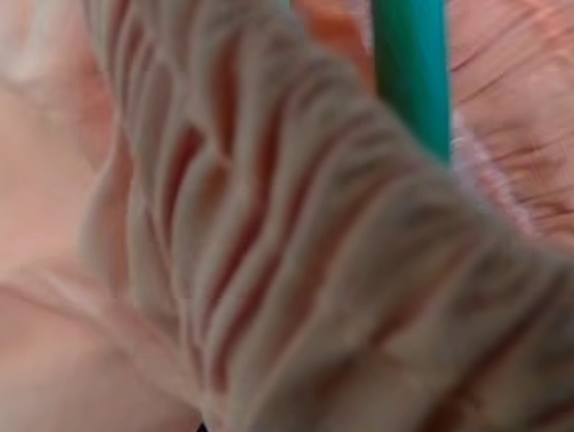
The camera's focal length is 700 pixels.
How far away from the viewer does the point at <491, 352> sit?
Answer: 3 inches
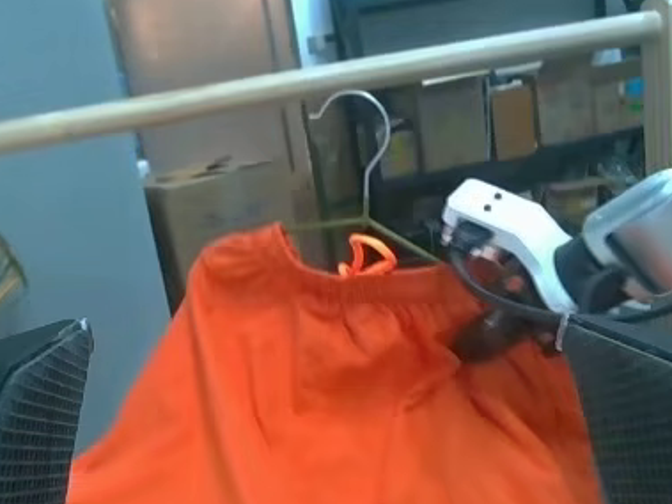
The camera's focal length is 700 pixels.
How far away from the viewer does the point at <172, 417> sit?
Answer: 20 inches
